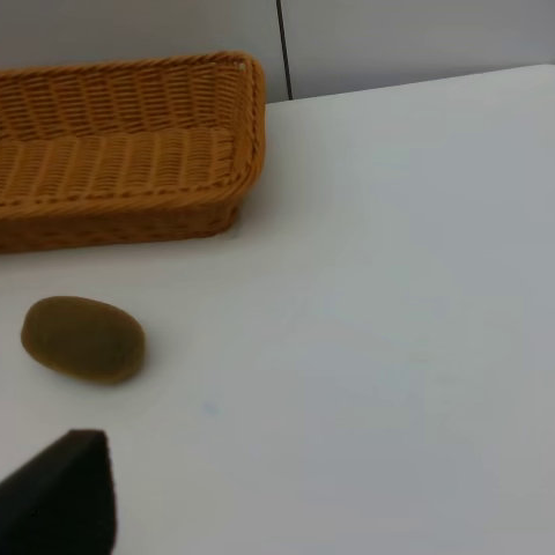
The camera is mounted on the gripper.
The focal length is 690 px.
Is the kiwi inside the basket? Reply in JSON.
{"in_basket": false, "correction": "The kiwi is on the white surface, outside the basket."}

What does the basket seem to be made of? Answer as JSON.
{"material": "woven wicker or a wicker-like plastic"}

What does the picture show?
A brown kiwi lies on a white tabletop in front of a woven basket, with a dark gripper part at the lower left edge.

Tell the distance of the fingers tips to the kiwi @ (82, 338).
34.9 cm, roughly.

